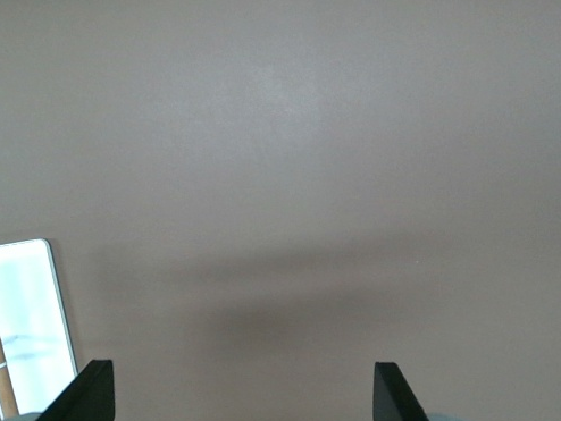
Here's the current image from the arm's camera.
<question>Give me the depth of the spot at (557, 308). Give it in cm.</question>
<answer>55.1 centimetres.</answer>
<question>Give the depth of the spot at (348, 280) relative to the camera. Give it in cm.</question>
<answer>54.7 centimetres.</answer>
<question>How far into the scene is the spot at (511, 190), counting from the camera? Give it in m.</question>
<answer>0.532 metres.</answer>
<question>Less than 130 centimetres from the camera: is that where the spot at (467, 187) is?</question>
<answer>Yes.</answer>
